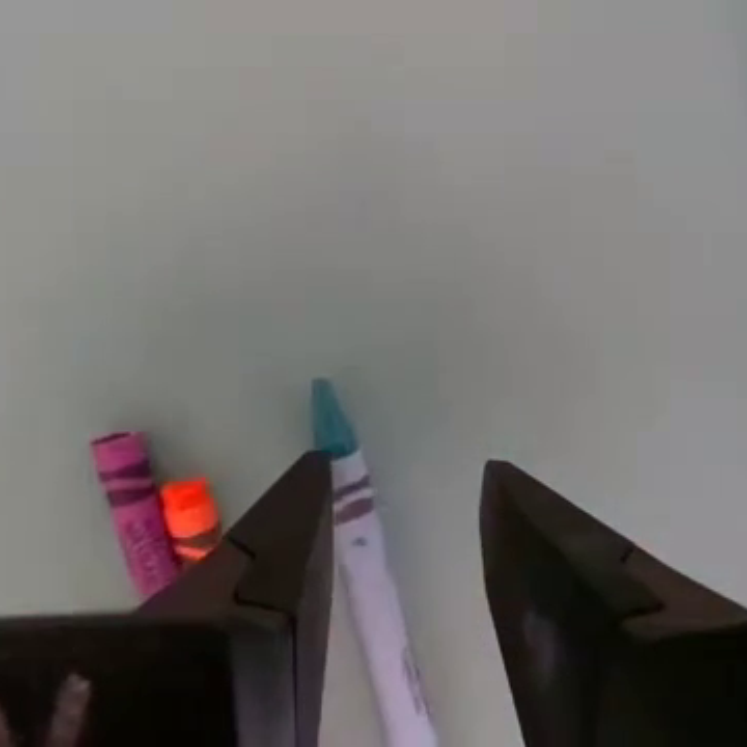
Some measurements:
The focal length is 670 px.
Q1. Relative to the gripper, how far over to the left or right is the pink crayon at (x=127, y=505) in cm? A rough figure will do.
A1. left 4

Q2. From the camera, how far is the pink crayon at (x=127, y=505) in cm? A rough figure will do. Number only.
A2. 10

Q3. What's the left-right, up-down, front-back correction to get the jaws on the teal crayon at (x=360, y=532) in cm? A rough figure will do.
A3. left 1, down 0, back 1

